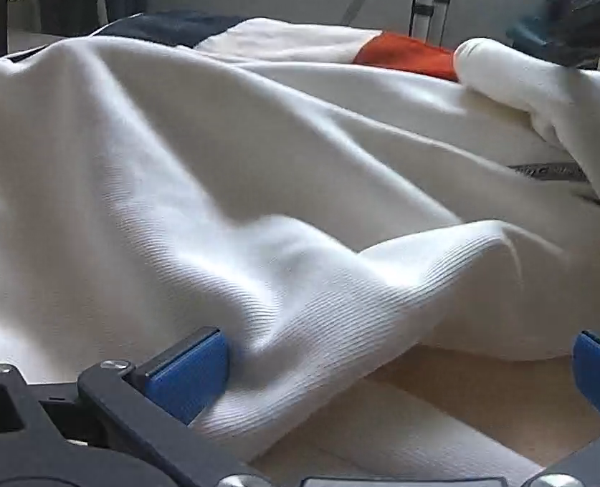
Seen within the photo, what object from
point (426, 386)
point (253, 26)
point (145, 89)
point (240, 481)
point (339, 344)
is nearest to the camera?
point (240, 481)

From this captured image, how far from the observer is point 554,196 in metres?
0.248

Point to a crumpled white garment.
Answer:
(226, 180)

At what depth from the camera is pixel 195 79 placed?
0.817ft

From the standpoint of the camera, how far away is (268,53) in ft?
1.375

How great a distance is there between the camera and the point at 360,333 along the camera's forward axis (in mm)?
165

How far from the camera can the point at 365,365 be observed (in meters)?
0.163

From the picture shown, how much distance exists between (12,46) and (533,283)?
4.628ft

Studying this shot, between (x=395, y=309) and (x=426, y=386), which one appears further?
(x=426, y=386)

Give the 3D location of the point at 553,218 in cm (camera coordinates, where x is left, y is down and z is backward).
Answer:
(-12.4, -1.2, -24.4)

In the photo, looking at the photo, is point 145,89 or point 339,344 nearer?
point 339,344

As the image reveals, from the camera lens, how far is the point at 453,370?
0.706ft

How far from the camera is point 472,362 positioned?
21.9 cm

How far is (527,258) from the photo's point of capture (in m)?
0.217

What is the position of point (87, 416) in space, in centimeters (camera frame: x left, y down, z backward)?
(4.1, 3.3, -9.3)

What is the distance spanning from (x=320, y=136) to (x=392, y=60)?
0.675 ft

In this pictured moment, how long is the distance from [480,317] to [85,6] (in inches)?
57.06

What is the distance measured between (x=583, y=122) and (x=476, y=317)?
12.0cm
